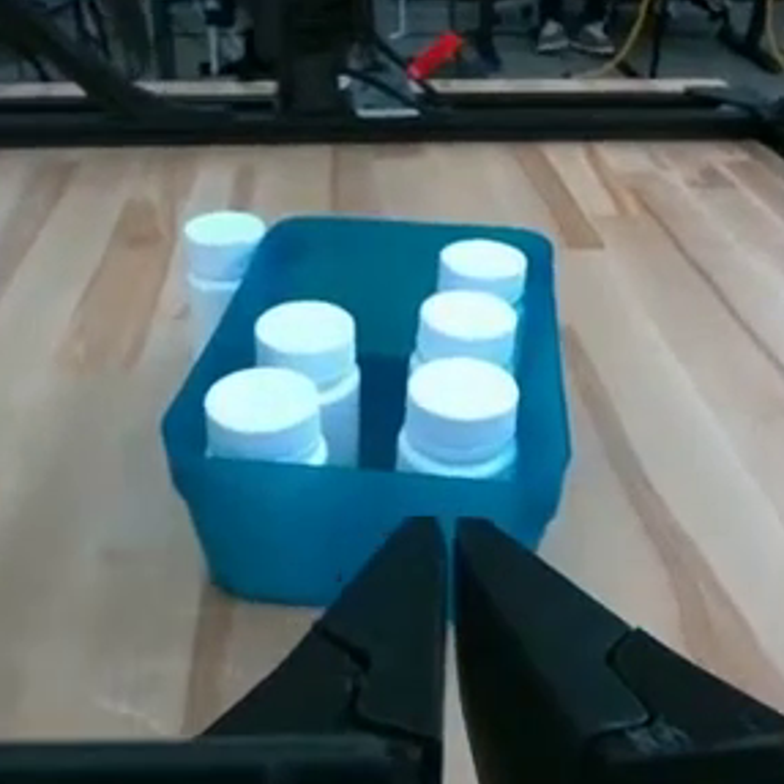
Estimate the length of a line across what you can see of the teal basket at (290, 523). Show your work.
True span ≈ 13.7 cm
Opposite edges: (161, 425), (561, 390)
Span in the image = √((561 - 161)² + (425 - 390)²) = 402 px
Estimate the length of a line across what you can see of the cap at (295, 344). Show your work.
True span ≈ 3.3 cm
Opposite edges: (258, 344), (353, 344)
Span in the image = 353 - 258 = 95 px
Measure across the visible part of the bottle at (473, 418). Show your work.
True span ≈ 3.3 cm
Opposite edges: (408, 413), (514, 422)
Span in the image = √((514 - 408)² + (422 - 413)²) = 106 px
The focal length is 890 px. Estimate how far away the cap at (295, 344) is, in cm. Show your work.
Distance from the camera = focal length · true span / span in the image = 890 · 3.3 / 95 = 30.9 cm
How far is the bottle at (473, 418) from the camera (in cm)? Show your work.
Distance from the camera = focal length · true span / span in the image = 890 · 3.3 / 106 = 27.7 cm
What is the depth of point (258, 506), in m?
0.271
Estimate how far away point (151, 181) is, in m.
0.634
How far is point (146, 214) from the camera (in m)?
0.587
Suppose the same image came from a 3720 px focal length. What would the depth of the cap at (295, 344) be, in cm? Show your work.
Distance from the camera = focal length · true span / span in the image = 3720 · 3.3 / 95 = 129.2 cm
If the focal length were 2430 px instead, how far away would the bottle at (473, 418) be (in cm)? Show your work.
Distance from the camera = focal length · true span / span in the image = 2430 · 3.3 / 106 = 75.7 cm
